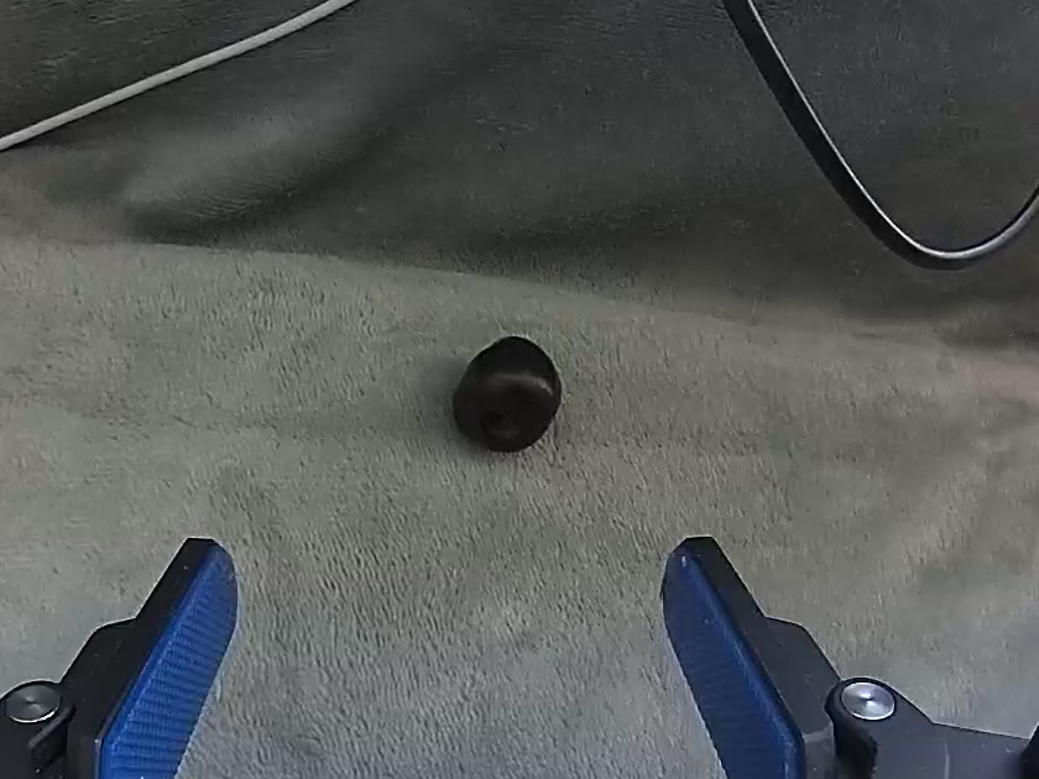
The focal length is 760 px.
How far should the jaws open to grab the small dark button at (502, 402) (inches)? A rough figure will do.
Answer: 1
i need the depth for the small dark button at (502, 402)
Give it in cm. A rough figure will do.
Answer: 16
